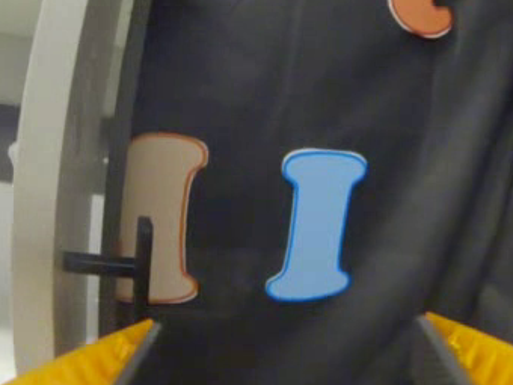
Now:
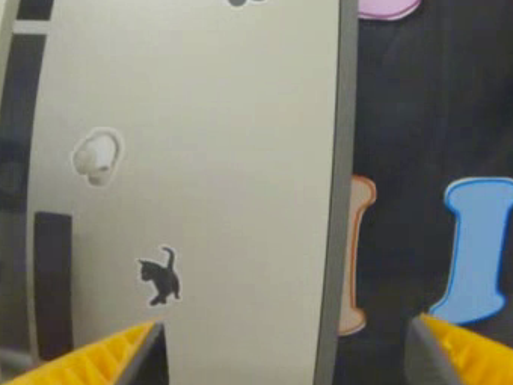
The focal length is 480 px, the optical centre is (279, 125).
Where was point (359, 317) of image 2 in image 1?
[190, 286]
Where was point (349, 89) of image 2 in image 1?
[138, 38]
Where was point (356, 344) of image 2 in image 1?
[185, 314]
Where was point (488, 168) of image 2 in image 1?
[331, 141]
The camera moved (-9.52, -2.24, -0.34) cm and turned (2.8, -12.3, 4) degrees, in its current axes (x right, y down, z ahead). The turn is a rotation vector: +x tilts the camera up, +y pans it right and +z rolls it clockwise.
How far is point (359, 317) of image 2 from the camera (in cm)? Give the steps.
In image 1: (190, 286)
Lens distortion: too large to triangulate
Estimated depth ≈ 74.0 cm
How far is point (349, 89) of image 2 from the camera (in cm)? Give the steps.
In image 1: (138, 38)
Lens distortion: too large to triangulate
Estimated depth ≈ 39.6 cm
